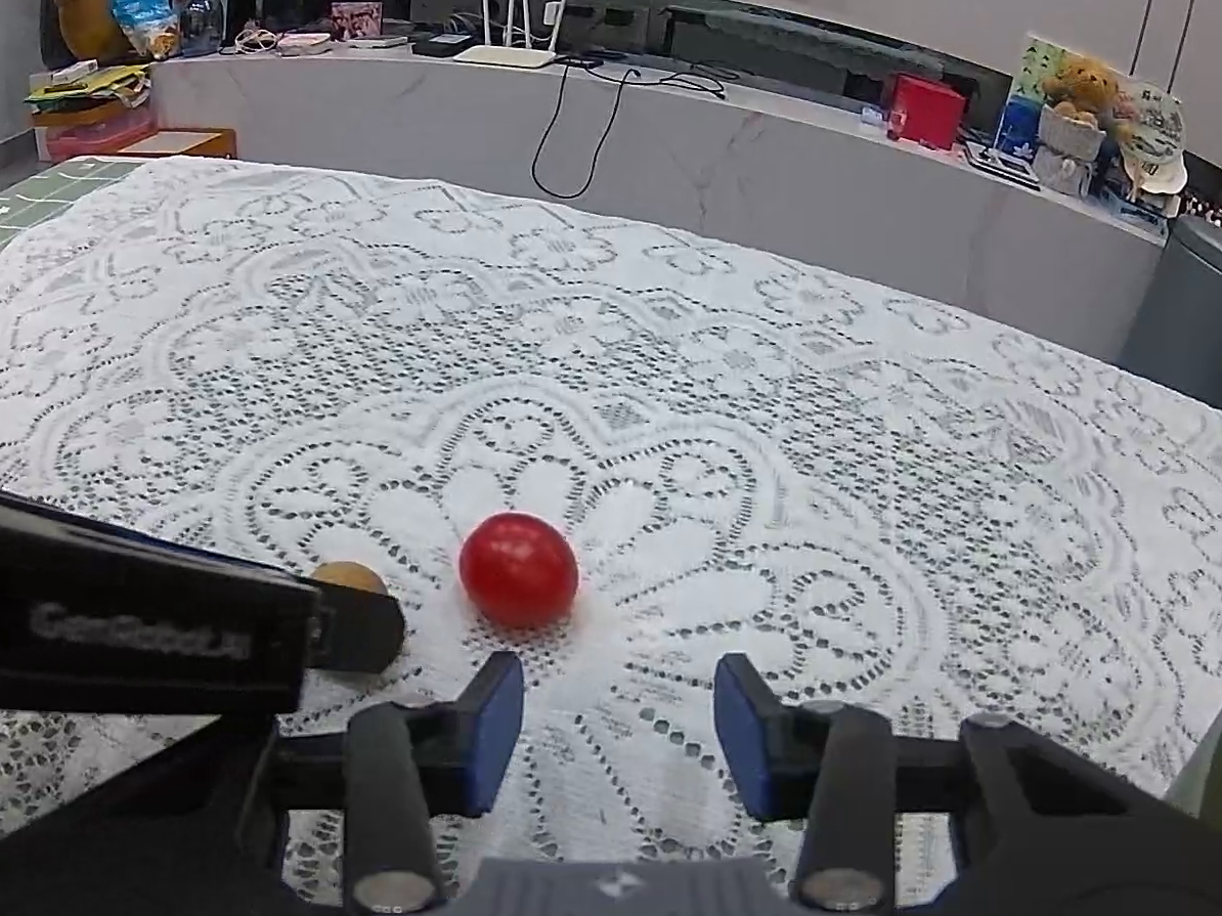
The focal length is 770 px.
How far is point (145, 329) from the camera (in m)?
0.305
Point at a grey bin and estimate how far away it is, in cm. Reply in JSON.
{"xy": [1215, 291], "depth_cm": 98.0}
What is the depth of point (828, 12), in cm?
132.8
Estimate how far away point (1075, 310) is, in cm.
129.8
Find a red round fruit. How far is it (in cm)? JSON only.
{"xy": [516, 564], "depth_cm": 19.5}
